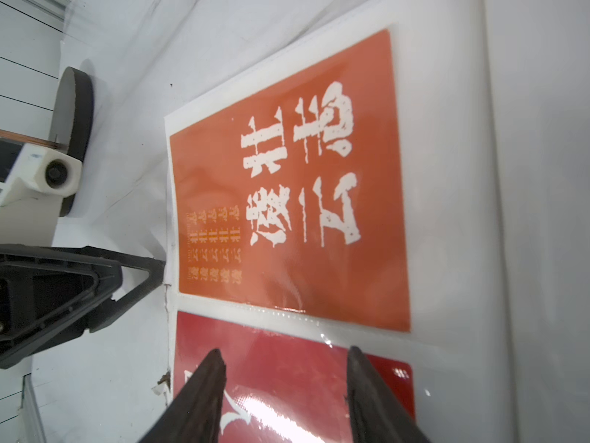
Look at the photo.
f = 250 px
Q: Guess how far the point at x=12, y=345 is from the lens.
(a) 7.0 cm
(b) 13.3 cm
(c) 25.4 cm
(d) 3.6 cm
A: (b)
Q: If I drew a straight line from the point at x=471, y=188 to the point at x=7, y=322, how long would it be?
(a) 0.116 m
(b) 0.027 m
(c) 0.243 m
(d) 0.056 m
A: (c)
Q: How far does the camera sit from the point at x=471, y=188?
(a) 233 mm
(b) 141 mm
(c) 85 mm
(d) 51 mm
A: (c)
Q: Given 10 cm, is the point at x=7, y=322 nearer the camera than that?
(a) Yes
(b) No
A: (b)
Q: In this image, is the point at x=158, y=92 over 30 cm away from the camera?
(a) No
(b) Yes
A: (a)
